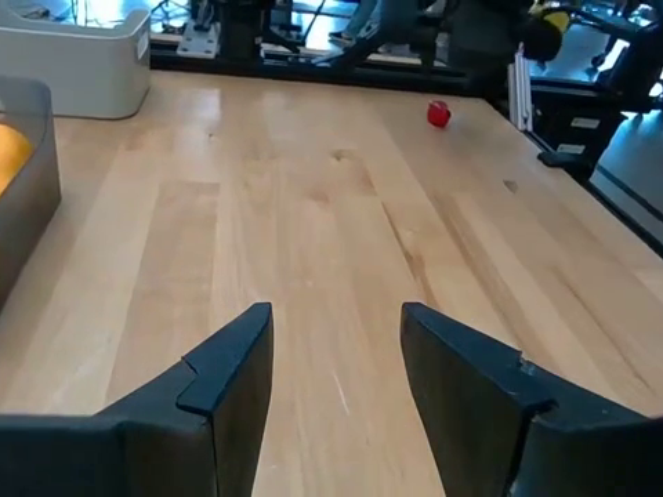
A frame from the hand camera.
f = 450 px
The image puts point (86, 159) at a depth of 0.377m.
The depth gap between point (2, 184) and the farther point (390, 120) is 0.289m.
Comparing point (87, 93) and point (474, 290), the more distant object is point (87, 93).
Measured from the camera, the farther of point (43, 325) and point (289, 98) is point (289, 98).
